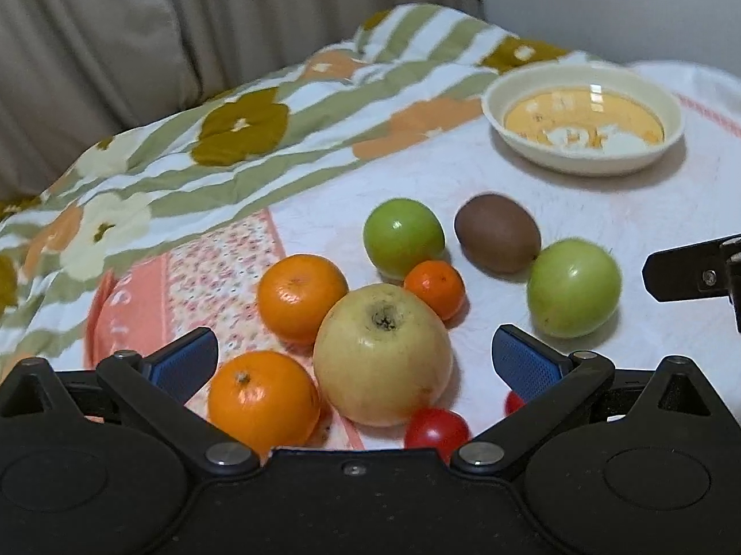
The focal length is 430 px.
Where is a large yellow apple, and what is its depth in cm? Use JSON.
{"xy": [382, 363], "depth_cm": 18.6}
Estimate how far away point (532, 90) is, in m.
0.41
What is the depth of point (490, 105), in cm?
37.7
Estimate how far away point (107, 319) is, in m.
0.31
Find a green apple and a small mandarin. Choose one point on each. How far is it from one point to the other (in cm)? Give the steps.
Green apple: pixel (402, 235), depth: about 26.2 cm
Small mandarin: pixel (434, 288), depth: about 23.9 cm
Offset across the image: about 3.4 cm
Depth offset = 26.2 - 23.9 = 2.3 cm
Total distance = sqrt(offset across the image^2 + depth offset^2) = sqrt(3.4^2 + 2.3^2) = 4.1 cm
